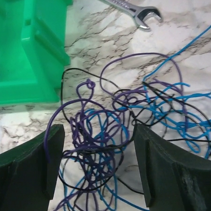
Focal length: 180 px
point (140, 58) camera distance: 0.205 m.
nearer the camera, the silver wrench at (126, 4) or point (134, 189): Point (134, 189).
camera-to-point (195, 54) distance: 0.191 m.
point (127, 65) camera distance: 0.207 m.
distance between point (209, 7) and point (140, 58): 0.094 m.
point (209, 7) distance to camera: 0.198 m.
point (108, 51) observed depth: 0.217 m.
